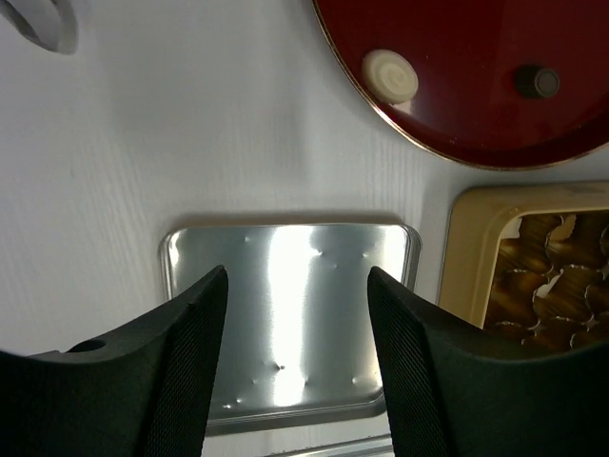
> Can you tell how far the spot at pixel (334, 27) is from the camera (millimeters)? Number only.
218
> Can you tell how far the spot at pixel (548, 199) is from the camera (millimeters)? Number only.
248
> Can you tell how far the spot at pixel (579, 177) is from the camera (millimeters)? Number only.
289
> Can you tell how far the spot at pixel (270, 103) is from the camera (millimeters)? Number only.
234
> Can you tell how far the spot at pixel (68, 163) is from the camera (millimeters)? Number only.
227
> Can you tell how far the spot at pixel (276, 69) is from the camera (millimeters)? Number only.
228
